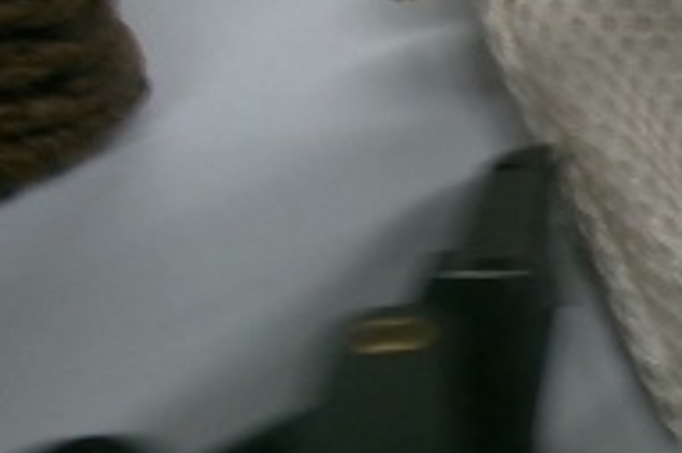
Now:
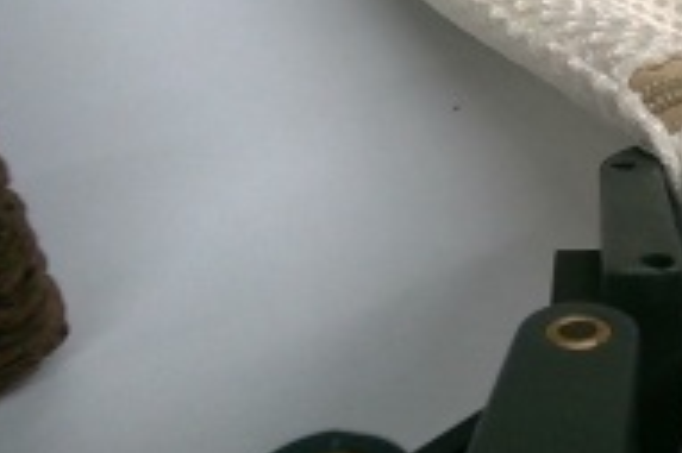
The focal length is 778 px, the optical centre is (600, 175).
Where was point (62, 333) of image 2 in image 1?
[142, 86]
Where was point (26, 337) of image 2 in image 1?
[104, 83]
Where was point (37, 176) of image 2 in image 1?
out of view
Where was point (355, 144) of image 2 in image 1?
out of view
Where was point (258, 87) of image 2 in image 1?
out of view
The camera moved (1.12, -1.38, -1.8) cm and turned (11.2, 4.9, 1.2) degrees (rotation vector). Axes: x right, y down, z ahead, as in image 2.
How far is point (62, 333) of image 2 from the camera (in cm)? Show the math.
In image 1: (142, 86)
Lens distortion: small
Without the rotation = (142, 86) rotated by (-11.2, -4.9, -1.2) degrees = (48, 249)
Parallax in y = 249 - 333 = -84 px
Pixels from centre = 249 - 175 = 74 px
Depth = (focal length · move down - pixels from centre · move ahead) / parallax = (778 · (-1.38) - 74 · (-1.8)) / (-84) = (-1073.64 - (-133.2)) / (-84) = -940.44 / (-84) = 11.2 cm
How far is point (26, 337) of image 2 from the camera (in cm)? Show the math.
In image 1: (104, 83)
Lens distortion: too large to triangulate
Depth ≈ 10.2 cm
